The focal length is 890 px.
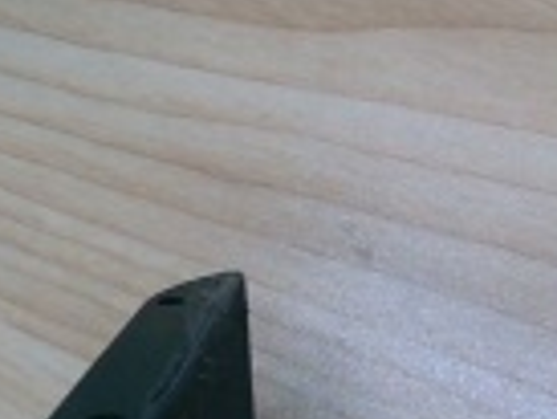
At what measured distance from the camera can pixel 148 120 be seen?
14.0 cm

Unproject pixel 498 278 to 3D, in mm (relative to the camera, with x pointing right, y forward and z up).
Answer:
(30, 116, -9)

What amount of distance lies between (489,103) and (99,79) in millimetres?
61

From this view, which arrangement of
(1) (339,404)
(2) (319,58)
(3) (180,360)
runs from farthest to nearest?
(2) (319,58), (1) (339,404), (3) (180,360)

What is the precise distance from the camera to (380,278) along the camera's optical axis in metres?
0.118

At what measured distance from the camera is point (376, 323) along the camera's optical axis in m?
0.115

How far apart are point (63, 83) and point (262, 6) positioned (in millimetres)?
34

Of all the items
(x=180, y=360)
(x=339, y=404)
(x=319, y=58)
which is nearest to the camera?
(x=180, y=360)

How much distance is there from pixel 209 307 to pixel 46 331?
4.2 cm

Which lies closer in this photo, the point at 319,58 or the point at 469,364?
the point at 469,364

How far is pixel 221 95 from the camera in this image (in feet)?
0.464

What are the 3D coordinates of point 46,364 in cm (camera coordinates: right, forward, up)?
(-2.9, 11.8, -2.0)

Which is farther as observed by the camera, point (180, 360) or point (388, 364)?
point (388, 364)

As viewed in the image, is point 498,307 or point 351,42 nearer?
point 498,307

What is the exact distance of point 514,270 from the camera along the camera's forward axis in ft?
0.382

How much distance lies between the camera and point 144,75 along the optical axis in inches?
5.73

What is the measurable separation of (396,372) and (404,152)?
1.40 inches

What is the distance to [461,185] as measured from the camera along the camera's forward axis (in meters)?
0.126

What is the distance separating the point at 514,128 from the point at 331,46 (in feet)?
0.107

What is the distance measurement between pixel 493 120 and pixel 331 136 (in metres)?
0.025

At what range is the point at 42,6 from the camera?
157 mm

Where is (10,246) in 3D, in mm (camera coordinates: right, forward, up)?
(-36, 130, -5)

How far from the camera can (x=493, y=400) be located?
0.347ft
